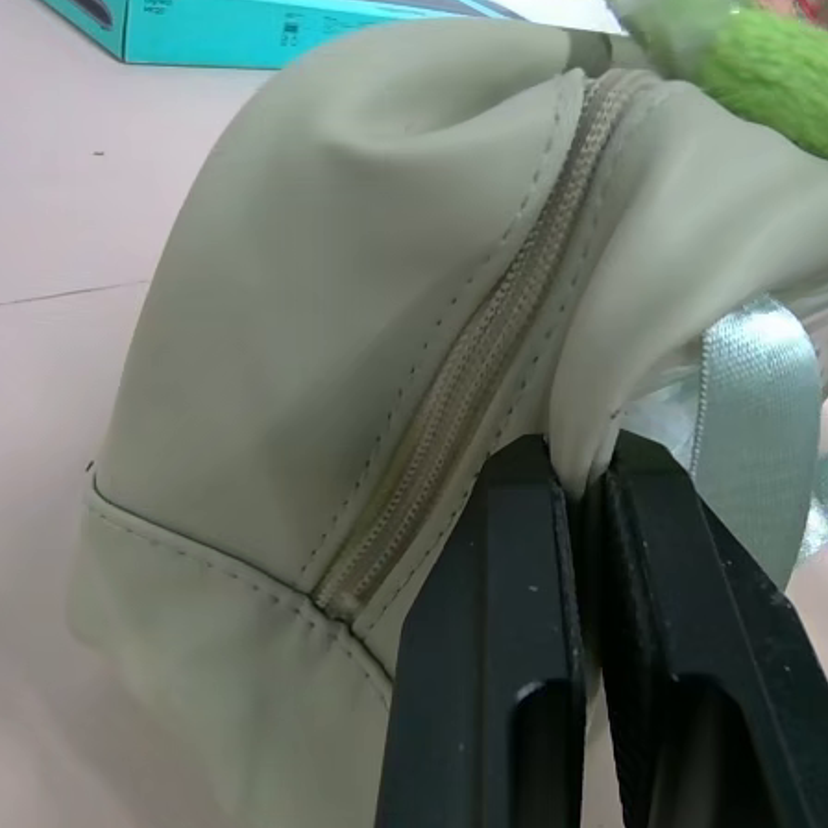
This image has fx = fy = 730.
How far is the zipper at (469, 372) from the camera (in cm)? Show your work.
Real size ≈ 9.1 cm
Opposite edges: (338, 616), (633, 71)
Apparent size = √((633 − 338)² + (616 − 71)²) = 620 px
Depth = focal length × real size / apparent size = 730 × 9.1 / 620 = 10.7 cm
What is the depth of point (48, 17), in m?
0.418
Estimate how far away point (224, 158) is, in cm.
10.4
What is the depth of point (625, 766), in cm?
6.8
